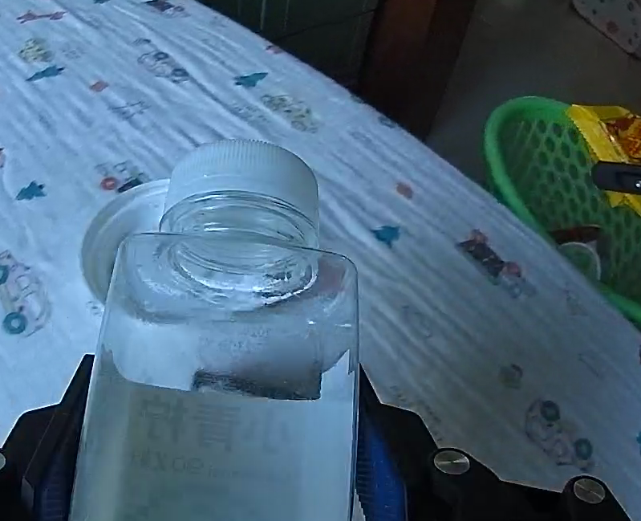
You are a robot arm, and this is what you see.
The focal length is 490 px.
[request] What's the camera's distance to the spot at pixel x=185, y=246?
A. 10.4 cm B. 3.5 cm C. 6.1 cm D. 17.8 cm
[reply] A
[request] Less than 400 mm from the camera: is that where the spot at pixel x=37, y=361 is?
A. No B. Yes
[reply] B
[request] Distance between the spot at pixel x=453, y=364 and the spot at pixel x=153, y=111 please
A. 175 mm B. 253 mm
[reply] B
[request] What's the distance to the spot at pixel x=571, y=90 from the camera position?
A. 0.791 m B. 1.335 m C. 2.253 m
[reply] C
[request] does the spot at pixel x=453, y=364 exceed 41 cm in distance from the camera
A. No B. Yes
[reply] A
